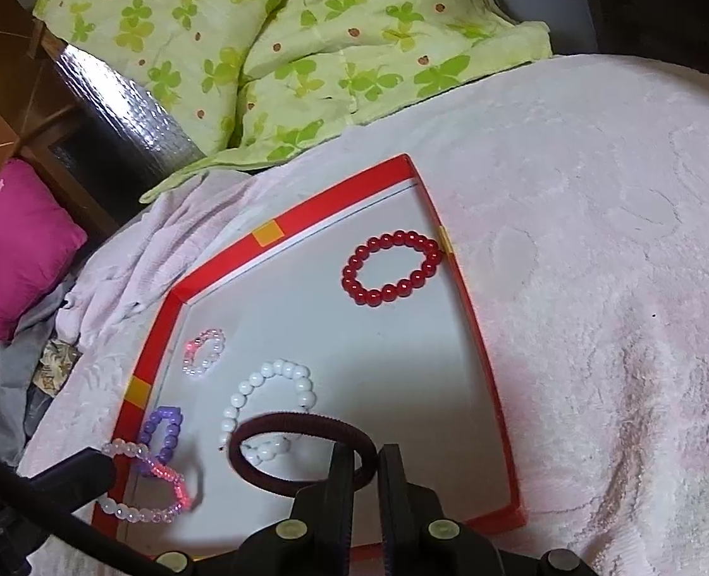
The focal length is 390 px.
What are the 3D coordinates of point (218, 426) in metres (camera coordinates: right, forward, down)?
(-0.087, 0.224, 0.085)

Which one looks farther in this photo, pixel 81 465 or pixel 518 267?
pixel 518 267

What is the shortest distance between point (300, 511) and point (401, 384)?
4.13 inches

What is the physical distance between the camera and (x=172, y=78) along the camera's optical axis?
0.731m

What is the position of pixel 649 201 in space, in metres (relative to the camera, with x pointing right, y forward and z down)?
(0.181, 0.188, -0.063)

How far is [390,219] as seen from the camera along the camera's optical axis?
0.282 metres

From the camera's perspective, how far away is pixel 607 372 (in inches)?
5.42

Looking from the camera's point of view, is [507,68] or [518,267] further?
[507,68]

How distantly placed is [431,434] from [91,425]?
15.35 inches

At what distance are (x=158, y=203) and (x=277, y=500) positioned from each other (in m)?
0.513

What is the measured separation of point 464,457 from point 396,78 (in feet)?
2.046

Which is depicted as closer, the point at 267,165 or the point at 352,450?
the point at 352,450

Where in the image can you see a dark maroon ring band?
(300, 454)

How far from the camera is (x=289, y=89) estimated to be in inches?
26.99

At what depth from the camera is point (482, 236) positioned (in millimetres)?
233

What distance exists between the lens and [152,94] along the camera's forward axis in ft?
2.506

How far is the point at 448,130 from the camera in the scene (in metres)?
0.377

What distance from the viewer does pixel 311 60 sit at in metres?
0.658
